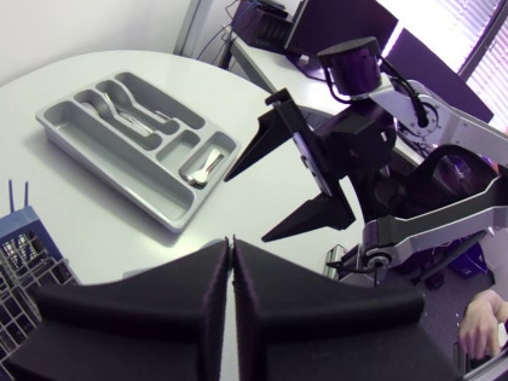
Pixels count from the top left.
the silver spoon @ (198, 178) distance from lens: 0.52 m
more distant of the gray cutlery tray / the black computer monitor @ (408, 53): The black computer monitor
